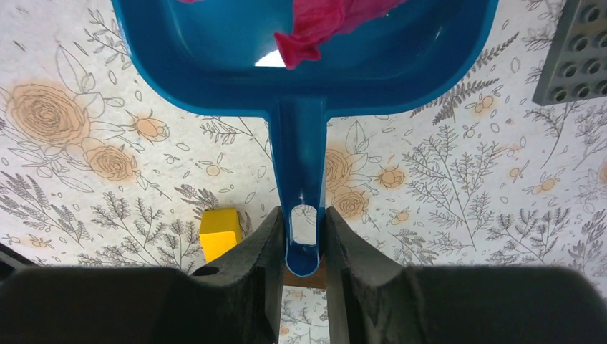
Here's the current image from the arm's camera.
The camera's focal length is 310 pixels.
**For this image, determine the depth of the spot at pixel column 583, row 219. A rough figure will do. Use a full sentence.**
In camera coordinates, the spot at pixel column 583, row 219 has a depth of 30 cm.

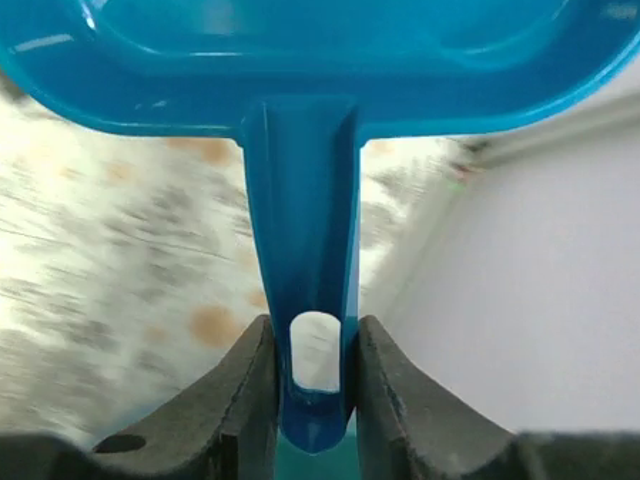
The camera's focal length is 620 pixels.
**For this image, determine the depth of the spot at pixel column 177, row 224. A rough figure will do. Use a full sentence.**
In camera coordinates, the spot at pixel column 177, row 224 has a depth of 55 cm.

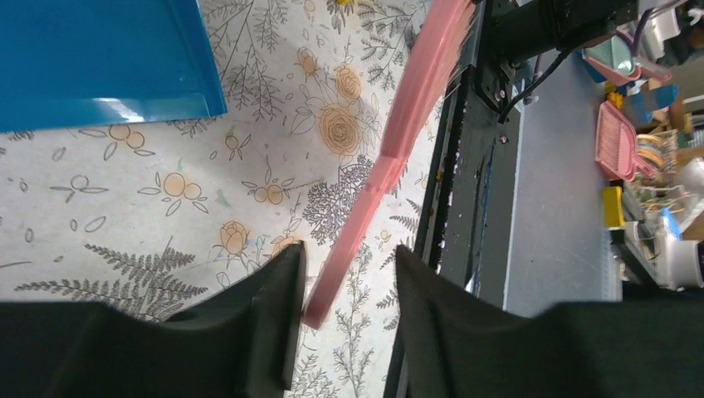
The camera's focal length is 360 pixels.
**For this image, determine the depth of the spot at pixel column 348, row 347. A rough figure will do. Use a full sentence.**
In camera coordinates, the spot at pixel column 348, row 347 has a depth of 26 cm.

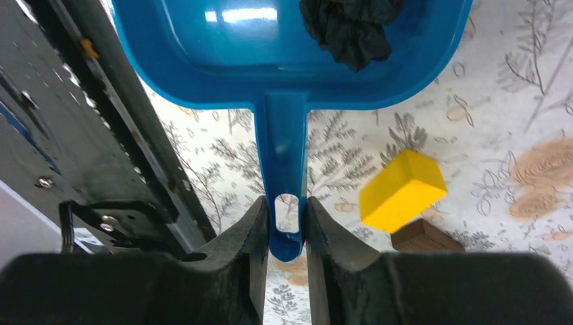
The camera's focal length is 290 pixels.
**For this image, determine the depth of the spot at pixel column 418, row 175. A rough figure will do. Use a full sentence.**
In camera coordinates, the spot at pixel column 418, row 175 has a depth of 16 cm.

